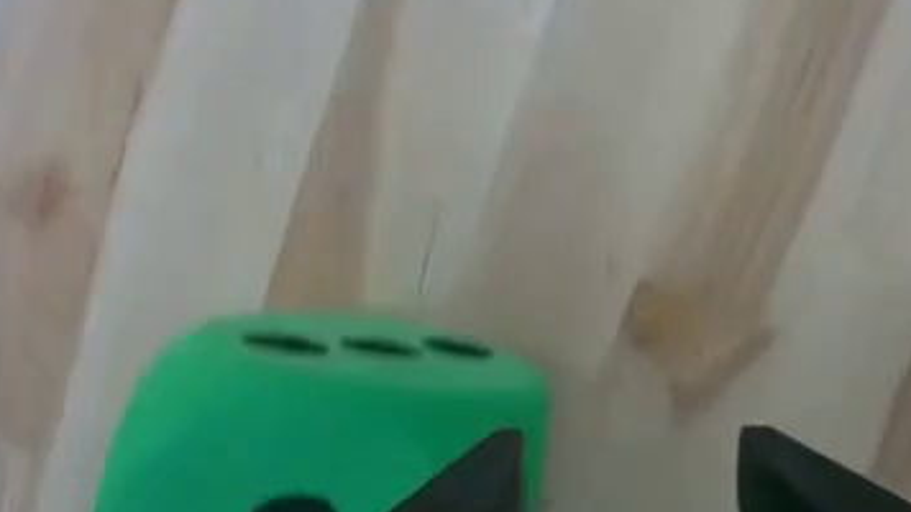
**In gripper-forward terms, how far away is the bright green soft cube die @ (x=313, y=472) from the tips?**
31 millimetres.

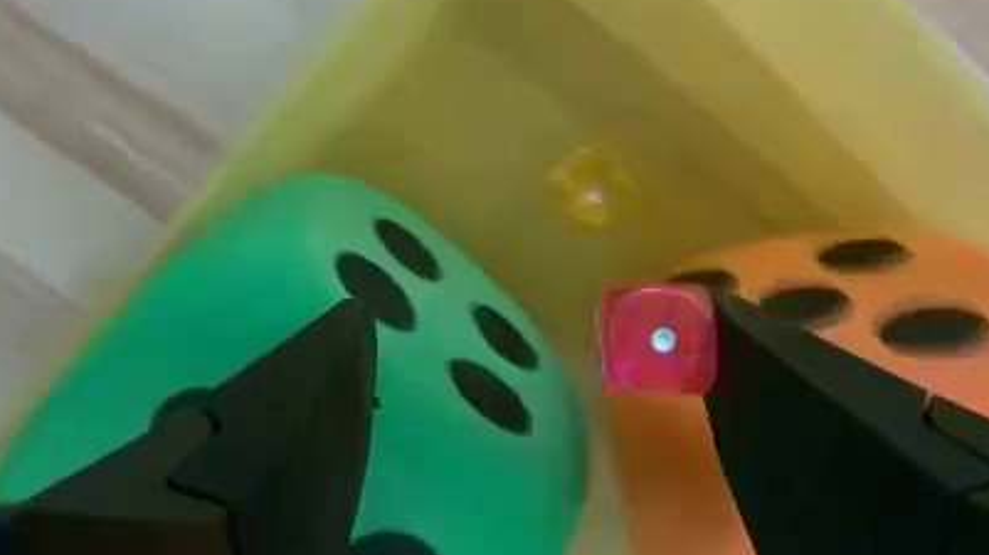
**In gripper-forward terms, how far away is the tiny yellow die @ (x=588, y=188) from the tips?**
76 millimetres.

